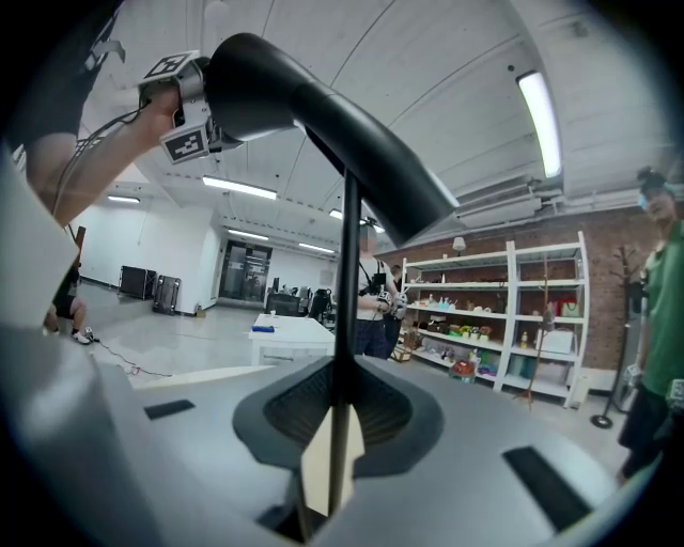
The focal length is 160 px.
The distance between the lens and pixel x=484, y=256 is 1.89 m.
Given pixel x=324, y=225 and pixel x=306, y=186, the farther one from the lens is pixel x=324, y=225.
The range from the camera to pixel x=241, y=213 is 3.70 m.
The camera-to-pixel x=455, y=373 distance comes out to 1.41 m.
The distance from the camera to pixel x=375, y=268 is 1.27 m.
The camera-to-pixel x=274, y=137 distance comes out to 1.53 m.
